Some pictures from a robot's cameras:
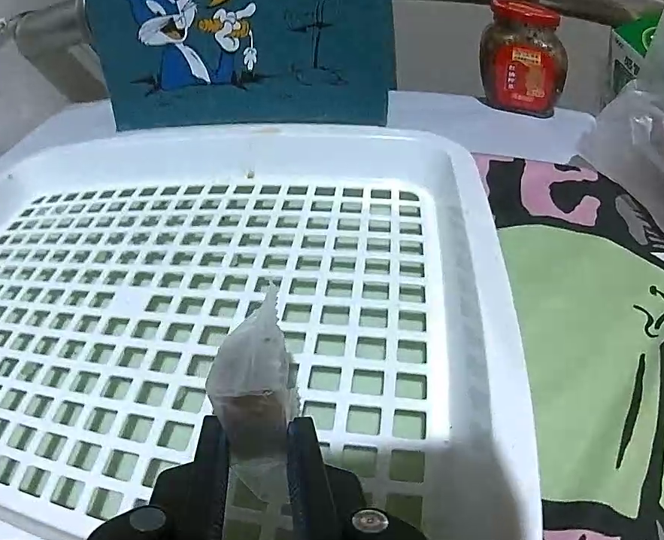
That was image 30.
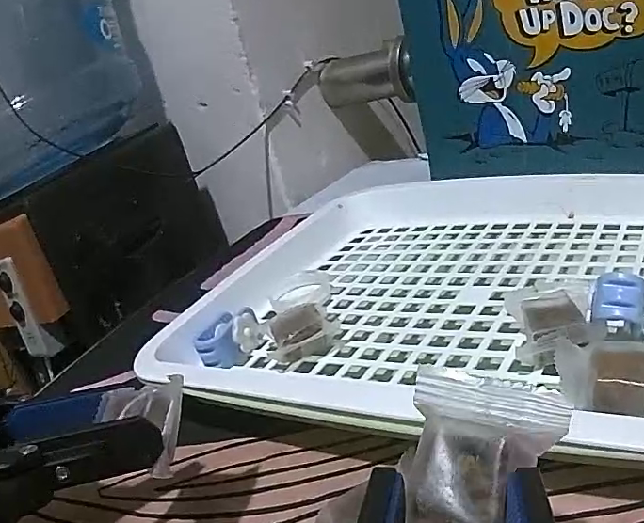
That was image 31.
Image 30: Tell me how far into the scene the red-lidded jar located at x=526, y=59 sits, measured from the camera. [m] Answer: From where the picture was taken, the red-lidded jar located at x=526, y=59 is about 0.353 m away.
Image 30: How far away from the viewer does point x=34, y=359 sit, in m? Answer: The z-distance from the camera to point x=34, y=359 is 0.173 m.
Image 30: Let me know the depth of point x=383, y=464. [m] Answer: Point x=383, y=464 is at a depth of 0.139 m.
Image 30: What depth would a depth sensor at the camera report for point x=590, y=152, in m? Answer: The range from the camera to point x=590, y=152 is 0.290 m.
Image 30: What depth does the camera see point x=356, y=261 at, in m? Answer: Point x=356, y=261 is at a depth of 0.214 m.
